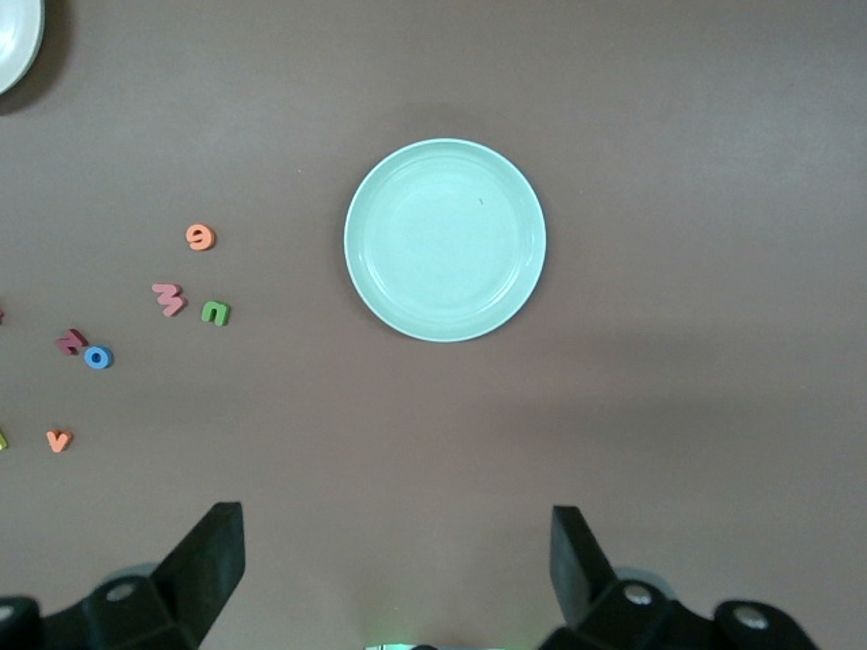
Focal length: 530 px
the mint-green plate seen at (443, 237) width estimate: 7.8 in
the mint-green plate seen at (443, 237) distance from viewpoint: 21.1 in
